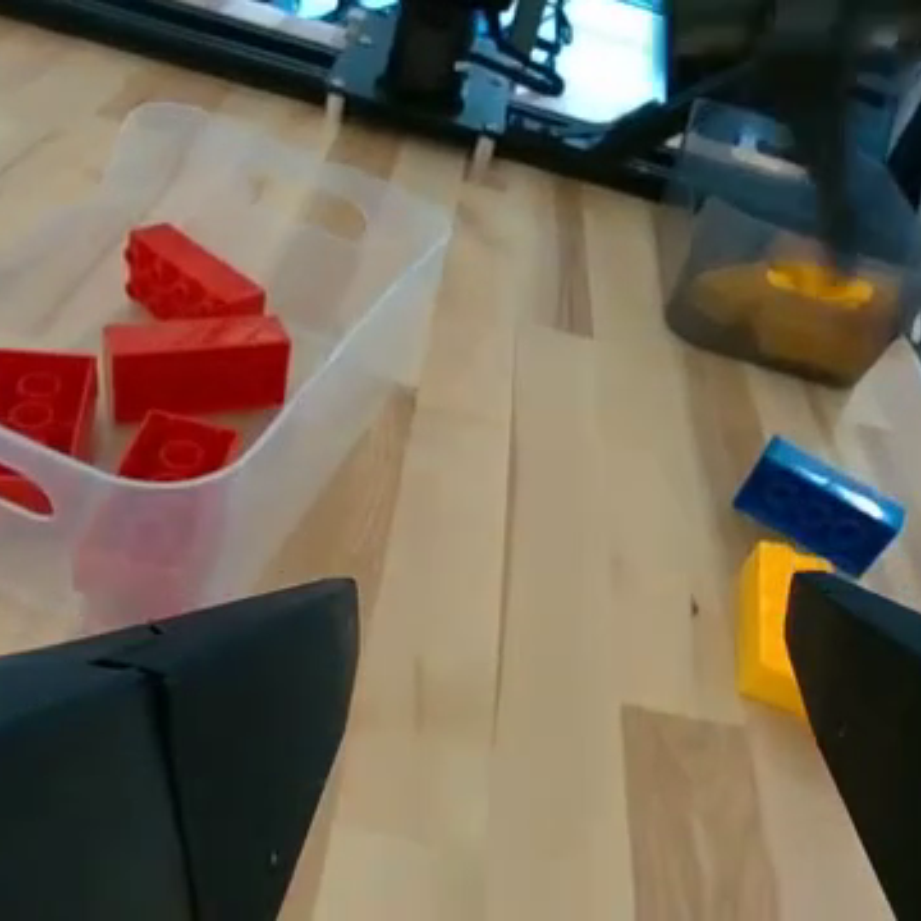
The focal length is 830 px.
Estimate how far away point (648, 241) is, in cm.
56.8
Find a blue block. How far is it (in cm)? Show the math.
Location: (799, 497)
Endpoints: (753, 470), (886, 546)
Apparent size = sqrt((886 - 753)^2 + (546 - 470)^2) = 153 px
True size: about 6.4 cm
Distance from the camera = focal length * true size / apparent size = 830 * 6.4 / 153 = 34.7 cm
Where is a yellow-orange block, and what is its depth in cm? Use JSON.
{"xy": [758, 640], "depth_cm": 30.0}
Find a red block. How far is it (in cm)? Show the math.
Location: (195, 367)
Endpoints: (108, 374), (286, 361)
Apparent size = sqrt((286 - 108)^2 + (374 - 361)^2) = 178 px
True size: about 6.4 cm
Distance from the camera = focal length * true size / apparent size = 830 * 6.4 / 178 = 29.8 cm
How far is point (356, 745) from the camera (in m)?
0.245
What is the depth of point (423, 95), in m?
0.589
